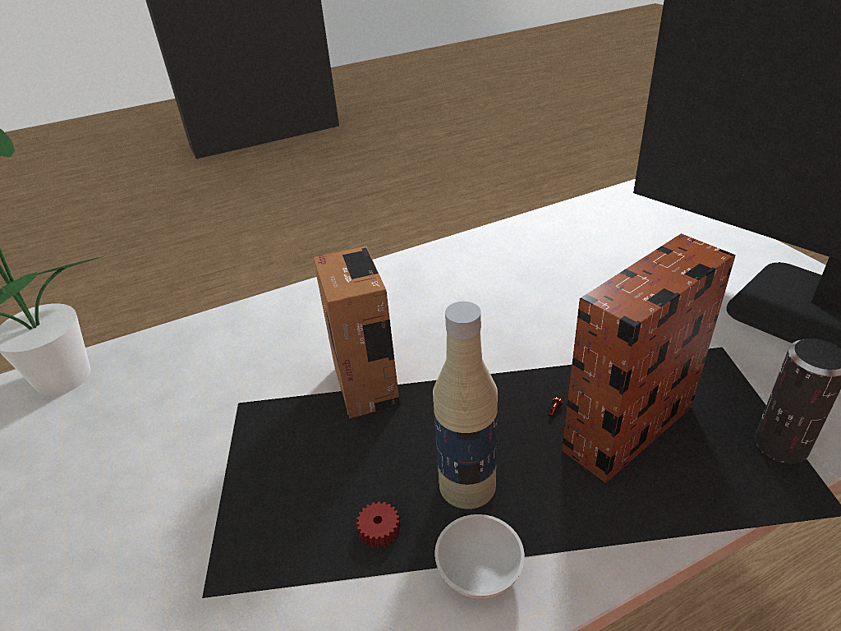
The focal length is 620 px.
Assess if the box at column 641, row 352 is at a larger distance from the camera than the surface at column 66, row 372.
(A) No (B) Yes
(A)
How much depth separates the bottle at column 466, row 413 from the surface at column 137, row 379?
(A) 0.275 meters (B) 0.149 meters (C) 0.510 meters
(A)
How far away does the gear at column 378, row 524 sit from the point where this was shot?
(A) 0.611 meters (B) 0.329 meters
(A)
